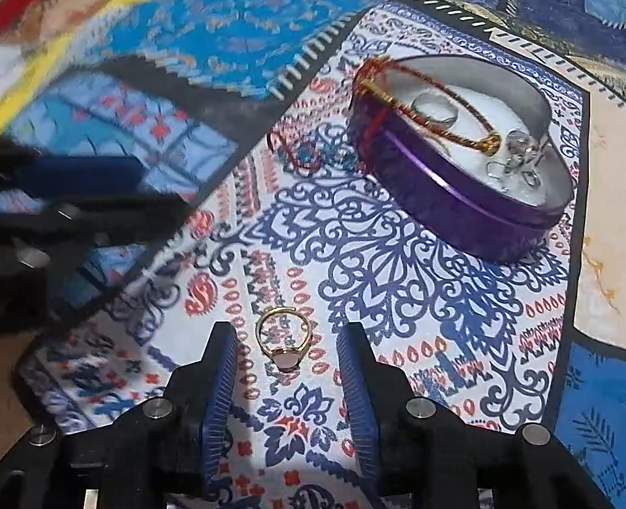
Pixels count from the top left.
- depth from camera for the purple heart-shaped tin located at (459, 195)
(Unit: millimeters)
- 132 mm
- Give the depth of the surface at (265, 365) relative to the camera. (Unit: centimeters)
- 12.5 cm
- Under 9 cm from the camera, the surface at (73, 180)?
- no
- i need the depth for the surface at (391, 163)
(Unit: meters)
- 0.151 m
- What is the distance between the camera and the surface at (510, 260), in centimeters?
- 14.7 cm
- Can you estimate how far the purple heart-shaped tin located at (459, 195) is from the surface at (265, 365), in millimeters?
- 90 mm
